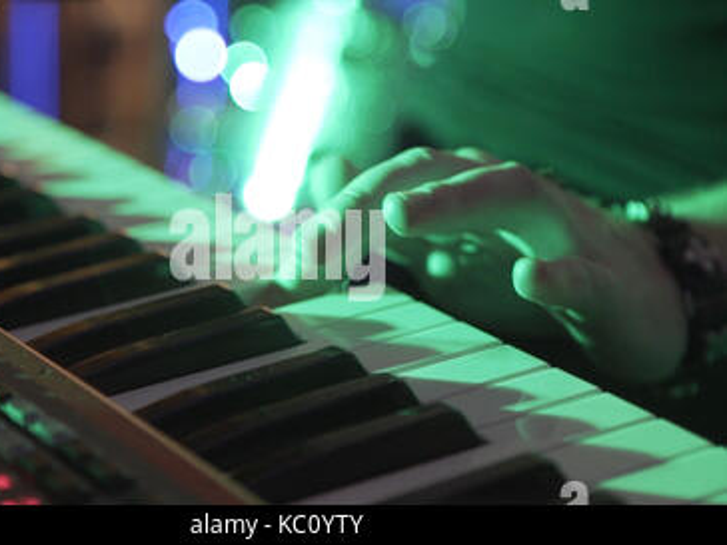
the black piano key located at (360, 454) range from camera (centimetres) = 58.5
range the white piano key located at (500, 446) to the black piano key located at (360, 454) (centimetres) = 5.2
